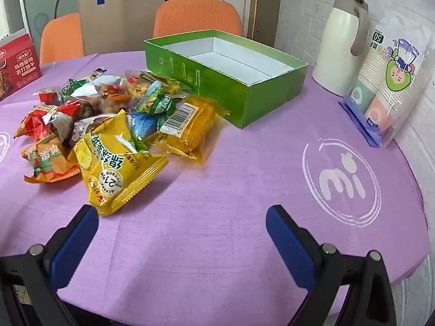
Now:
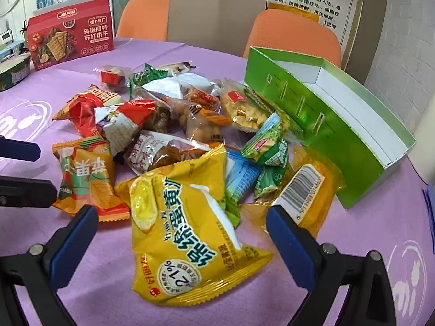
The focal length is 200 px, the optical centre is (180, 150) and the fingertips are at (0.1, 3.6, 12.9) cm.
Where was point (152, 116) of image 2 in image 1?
[79, 110]
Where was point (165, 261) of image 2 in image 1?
[100, 174]
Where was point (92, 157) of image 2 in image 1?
[49, 146]
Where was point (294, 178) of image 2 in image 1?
[174, 113]
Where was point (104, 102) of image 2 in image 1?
[47, 112]
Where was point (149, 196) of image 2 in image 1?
[85, 147]
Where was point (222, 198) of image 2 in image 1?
[130, 139]
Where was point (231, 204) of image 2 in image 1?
[138, 142]
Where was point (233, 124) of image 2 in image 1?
[133, 98]
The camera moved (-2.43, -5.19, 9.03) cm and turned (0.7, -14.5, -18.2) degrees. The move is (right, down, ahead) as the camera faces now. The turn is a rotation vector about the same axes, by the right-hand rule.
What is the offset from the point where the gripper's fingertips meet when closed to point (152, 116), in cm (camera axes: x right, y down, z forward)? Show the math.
Same point in image 1: (79, 110)
Lens distortion: too large to triangulate
Depth ≈ 18.7 cm
Right of the camera = (x - centre x) * depth / focal length = (152 - 180) * 18.7 / 200 = -2.6 cm
Down from the camera = (y - centre y) * depth / focal length = (116 - 150) * 18.7 / 200 = -3.2 cm
From the fingertips = (right, down, depth) - fingertips = (-2.6, -3.2, 18.7) - (0.1, 3.6, 12.9) = (-2.7, -6.8, 5.8) cm
Between the fingers? no
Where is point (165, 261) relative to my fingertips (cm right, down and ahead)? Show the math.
Same point in image 1: (100, 174)
Lens distortion: too large to triangulate
Depth ≈ 9.4 cm
Right of the camera ≈ -0.8 cm
Down from the camera ≈ 6.0 cm
From the fingertips = (right, down, depth) - fingertips = (-0.8, 6.0, 9.4) - (0.1, 3.6, 12.9) = (-0.9, 2.4, -3.5) cm
Between the fingers? maybe
